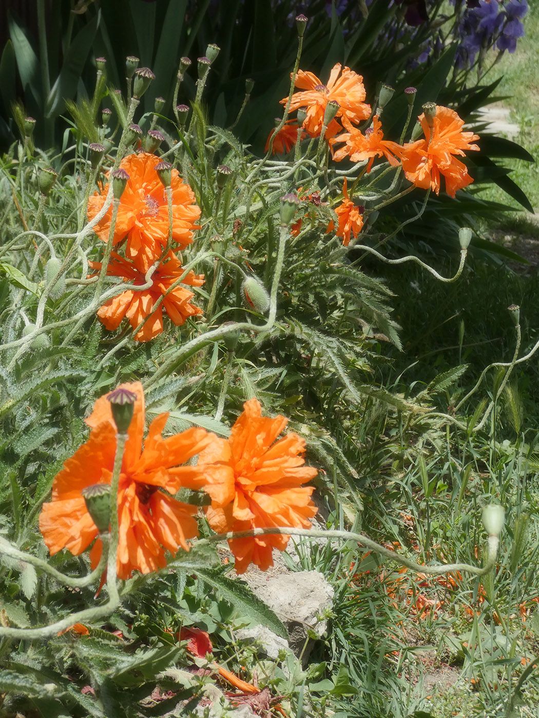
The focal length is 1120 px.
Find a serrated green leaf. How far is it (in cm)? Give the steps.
Pixel: (243, 599)
Edges: (197, 569), (287, 633)
Apparent span = √((287 - 197)² + (633 - 569)²) = 110 px
Actual span ≈ 7.3 cm
Distance = focal length × actual span / apparent span = 1120 × 7.3 / 110 = 74.3 cm
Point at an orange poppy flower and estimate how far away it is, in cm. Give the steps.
Pixel: (134, 491)
Edges: (91, 565), (167, 414)
Apparent span = √((167 - 91)² + (565 - 414)²) = 169 px
Actual span ≈ 9.5 cm
Distance = focal length × actual span / apparent span = 1120 × 9.5 / 169 = 63.0 cm
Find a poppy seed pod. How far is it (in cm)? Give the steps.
Pixel: (98, 504)
Edges: (94, 484), (103, 533)
Apparent span = √((103 - 94)² + (533 - 484)²) = 50 px
Actual span ≈ 2.5 cm
Distance = focal length × actual span / apparent span = 1120 × 2.5 / 50 = 56.0 cm
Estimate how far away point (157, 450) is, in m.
0.62
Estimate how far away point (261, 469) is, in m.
0.67
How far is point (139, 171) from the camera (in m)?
0.97
